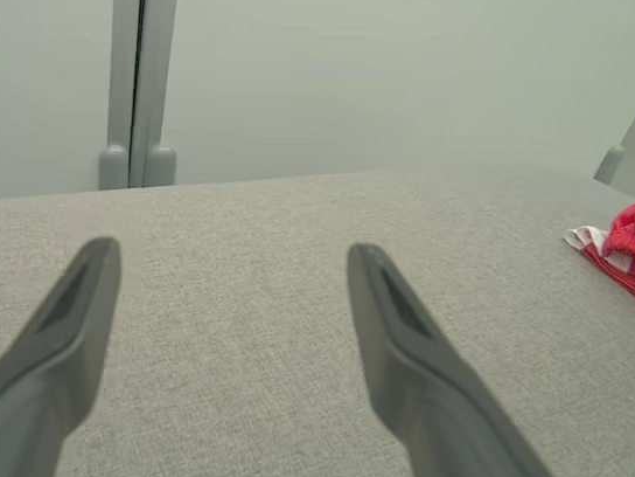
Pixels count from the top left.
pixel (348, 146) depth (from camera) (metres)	0.942
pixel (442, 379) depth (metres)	0.080
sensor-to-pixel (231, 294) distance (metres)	0.320
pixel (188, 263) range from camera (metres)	0.335
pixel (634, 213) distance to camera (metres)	0.471
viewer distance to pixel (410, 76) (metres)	0.922
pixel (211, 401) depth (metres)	0.253
